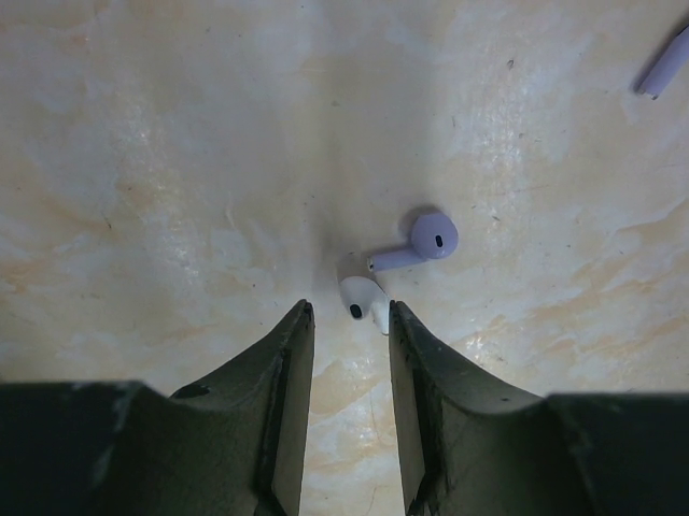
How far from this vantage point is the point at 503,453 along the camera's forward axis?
4.0 centimetres

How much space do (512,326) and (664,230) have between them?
0.221 ft

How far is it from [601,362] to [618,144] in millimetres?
105

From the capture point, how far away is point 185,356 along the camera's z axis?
0.170 m

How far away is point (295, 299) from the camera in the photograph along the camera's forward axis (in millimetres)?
161

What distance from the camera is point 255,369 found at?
88 millimetres

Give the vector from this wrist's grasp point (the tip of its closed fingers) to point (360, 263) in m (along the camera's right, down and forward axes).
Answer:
(0.003, -0.017, 0.006)

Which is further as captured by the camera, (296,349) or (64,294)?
(64,294)

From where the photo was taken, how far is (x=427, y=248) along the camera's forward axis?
141 mm

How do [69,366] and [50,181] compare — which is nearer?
[50,181]

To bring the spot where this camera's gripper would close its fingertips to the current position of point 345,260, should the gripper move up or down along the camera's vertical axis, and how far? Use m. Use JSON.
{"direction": "up", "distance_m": 0.018}

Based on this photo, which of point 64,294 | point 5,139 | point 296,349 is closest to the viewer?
point 296,349

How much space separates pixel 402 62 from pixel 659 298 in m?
0.147

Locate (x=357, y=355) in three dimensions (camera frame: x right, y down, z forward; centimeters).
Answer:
(0.3, 4.1, 17.7)

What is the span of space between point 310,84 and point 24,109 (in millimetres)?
83

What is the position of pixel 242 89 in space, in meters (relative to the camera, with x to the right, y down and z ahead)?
(-0.031, -0.049, 0.123)

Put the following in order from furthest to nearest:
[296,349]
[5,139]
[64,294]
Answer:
[64,294]
[5,139]
[296,349]

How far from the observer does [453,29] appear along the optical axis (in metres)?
0.119

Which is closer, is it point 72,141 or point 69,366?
point 72,141

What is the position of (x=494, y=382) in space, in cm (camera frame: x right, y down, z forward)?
(2.7, 2.3, 7.9)

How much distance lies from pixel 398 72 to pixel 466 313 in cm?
9.7

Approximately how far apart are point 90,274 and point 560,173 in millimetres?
168

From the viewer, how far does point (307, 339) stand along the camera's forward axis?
121mm

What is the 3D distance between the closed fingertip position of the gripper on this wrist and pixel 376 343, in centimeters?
3.2

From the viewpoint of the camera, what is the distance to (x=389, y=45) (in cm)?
12.0

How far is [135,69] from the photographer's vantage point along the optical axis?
11.7 cm

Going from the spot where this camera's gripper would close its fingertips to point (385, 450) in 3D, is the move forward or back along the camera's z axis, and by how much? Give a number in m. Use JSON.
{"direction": "forward", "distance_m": 0.062}
